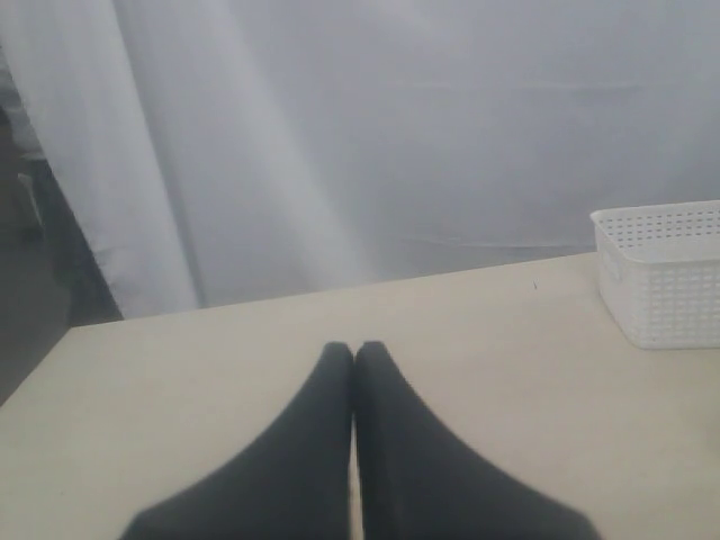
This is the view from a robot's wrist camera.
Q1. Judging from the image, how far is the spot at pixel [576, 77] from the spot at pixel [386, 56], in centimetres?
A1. Looks like 28.8 cm.

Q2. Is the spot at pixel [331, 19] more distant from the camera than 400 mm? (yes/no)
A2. yes

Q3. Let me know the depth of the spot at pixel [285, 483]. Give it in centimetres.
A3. Its depth is about 6.4 cm.

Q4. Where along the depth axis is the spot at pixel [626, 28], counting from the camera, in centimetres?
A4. Approximately 81.9 cm.

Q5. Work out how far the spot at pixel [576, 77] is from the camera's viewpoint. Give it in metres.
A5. Somewhere near 0.838 m.

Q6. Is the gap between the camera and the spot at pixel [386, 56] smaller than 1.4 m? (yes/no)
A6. yes

